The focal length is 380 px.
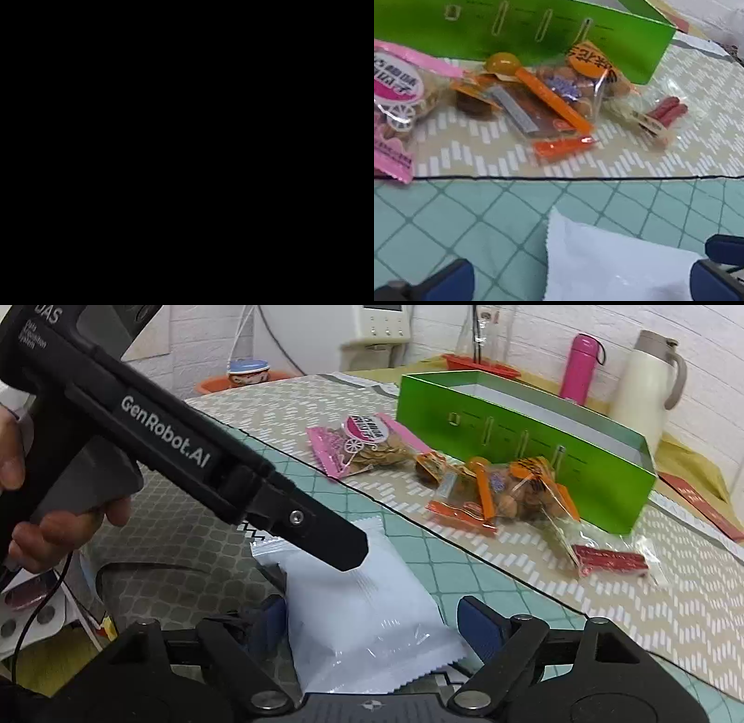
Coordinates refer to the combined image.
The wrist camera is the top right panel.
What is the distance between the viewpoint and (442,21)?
27.0 centimetres

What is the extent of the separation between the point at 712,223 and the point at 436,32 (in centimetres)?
24.7

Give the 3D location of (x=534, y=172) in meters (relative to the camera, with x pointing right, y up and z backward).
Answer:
(-0.015, -0.013, -0.229)

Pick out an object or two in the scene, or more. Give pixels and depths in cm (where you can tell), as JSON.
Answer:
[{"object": "white snack packet", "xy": [619, 287]}, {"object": "open green box", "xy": [495, 4], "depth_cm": 27.4}]

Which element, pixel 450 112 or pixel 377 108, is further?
pixel 450 112

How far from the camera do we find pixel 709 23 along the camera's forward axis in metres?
1.050

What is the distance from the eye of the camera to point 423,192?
19.0 centimetres

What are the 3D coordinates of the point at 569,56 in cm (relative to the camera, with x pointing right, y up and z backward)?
(0.7, 6.8, -27.3)

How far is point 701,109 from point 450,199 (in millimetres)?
282

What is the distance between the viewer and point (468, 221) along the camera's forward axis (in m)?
0.186

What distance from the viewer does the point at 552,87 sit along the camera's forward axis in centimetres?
27.1

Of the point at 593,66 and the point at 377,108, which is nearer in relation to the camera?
the point at 377,108

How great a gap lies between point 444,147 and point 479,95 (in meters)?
0.042

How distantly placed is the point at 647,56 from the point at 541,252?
0.238 metres

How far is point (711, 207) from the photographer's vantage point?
262 millimetres

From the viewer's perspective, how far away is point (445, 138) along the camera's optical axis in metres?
0.225

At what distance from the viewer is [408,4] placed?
0.824ft

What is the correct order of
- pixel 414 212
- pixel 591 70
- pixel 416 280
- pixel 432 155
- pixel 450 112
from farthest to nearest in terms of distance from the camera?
pixel 591 70, pixel 450 112, pixel 432 155, pixel 414 212, pixel 416 280
